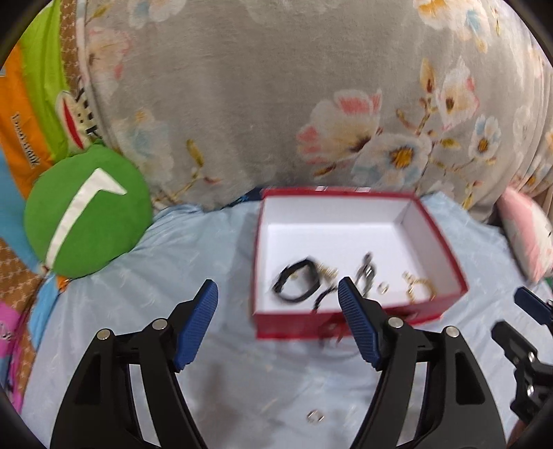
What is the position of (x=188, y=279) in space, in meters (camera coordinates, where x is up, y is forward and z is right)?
(-0.099, 0.351, -0.157)

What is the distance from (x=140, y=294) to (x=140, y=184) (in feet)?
0.92

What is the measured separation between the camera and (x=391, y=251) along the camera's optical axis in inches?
15.15

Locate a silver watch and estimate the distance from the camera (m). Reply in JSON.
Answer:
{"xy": [366, 273], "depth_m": 0.344}

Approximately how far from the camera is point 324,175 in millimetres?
478

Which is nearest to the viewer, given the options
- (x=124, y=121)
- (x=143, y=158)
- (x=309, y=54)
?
(x=309, y=54)

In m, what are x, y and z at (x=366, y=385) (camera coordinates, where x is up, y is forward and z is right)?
(-0.215, 0.204, 0.120)

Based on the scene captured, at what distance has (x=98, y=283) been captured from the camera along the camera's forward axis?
319mm

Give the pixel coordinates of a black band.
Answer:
(296, 282)

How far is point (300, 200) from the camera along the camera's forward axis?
408 mm

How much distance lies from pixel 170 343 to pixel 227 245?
353 mm

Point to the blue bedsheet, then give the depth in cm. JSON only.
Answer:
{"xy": [194, 249], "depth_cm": 40.2}

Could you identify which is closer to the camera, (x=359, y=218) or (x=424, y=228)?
(x=424, y=228)

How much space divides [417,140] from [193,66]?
19.54 inches

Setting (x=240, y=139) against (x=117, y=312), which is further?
(x=240, y=139)

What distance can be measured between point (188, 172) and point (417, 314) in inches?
20.65

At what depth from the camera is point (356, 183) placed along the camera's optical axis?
1.642ft

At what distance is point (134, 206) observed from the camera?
0.43 m

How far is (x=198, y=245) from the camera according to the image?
409mm

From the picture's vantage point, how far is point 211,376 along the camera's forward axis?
0.717 ft
